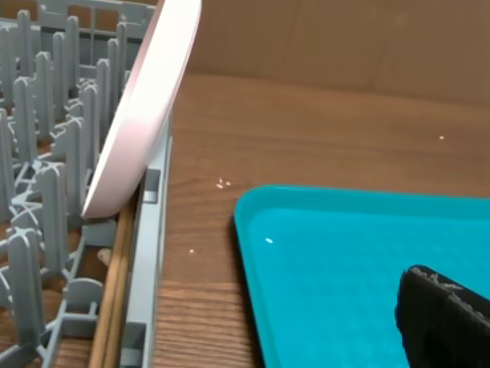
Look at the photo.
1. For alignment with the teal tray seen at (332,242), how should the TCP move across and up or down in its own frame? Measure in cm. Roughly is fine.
In the gripper's own frame, pointing the fingers straight at the teal tray seen at (332,242) calls for a shift of 11 cm to the right and 16 cm down.
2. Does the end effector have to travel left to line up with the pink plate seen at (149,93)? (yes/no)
Yes
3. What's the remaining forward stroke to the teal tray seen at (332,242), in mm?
Around 204 mm forward.
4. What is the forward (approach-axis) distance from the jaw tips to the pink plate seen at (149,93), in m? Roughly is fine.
0.14 m along the approach axis.
